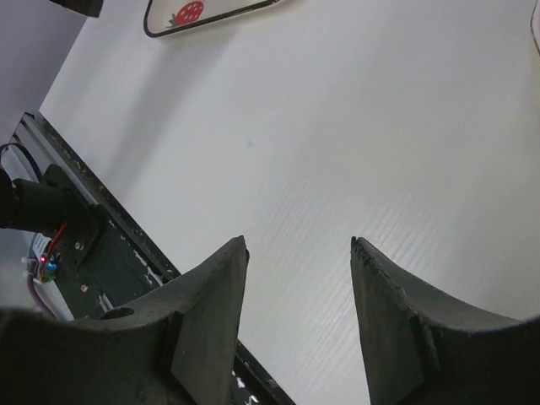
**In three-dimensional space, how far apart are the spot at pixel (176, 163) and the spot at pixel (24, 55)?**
466 mm

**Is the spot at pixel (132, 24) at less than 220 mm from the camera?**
Nope

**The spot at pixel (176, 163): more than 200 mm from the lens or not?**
Yep

